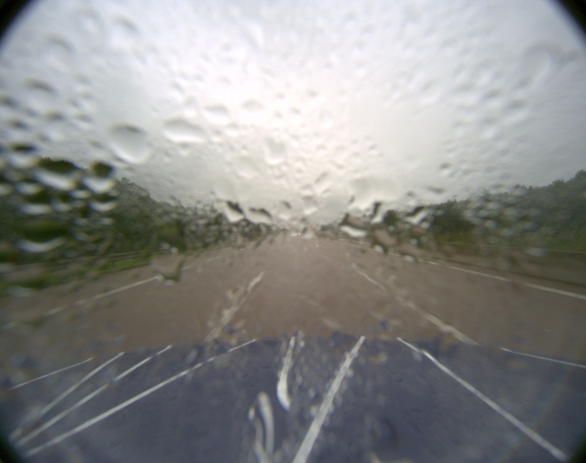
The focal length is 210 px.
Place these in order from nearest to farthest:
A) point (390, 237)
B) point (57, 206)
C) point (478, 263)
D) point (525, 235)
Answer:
point (525, 235), point (478, 263), point (390, 237), point (57, 206)

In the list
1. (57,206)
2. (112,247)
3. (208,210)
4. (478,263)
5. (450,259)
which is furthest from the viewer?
(208,210)

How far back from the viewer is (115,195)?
27.3 meters

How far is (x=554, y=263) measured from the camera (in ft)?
18.4

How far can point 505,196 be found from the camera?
182ft

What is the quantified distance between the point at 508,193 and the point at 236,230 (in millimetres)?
81828

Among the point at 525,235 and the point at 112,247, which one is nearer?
the point at 525,235

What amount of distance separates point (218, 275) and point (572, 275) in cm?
1062

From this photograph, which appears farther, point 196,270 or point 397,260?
point 397,260

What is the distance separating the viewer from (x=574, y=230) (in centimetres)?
663

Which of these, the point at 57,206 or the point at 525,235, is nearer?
the point at 525,235

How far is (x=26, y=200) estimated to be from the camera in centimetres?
2088

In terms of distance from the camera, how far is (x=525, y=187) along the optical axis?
58.8m

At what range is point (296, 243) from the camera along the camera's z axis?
2762cm

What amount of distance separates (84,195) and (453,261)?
37478 mm

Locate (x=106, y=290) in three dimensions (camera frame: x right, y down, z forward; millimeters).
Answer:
(-5974, 1805, 6560)

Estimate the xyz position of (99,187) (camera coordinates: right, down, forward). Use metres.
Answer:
(-25.74, -6.13, 27.20)

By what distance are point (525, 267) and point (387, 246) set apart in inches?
369

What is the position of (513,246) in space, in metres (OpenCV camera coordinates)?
(7.45, 0.42, 7.00)

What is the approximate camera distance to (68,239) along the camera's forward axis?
83.6 ft

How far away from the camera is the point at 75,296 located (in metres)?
5.96

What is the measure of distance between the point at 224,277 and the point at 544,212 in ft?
223

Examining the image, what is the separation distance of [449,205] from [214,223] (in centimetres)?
8486
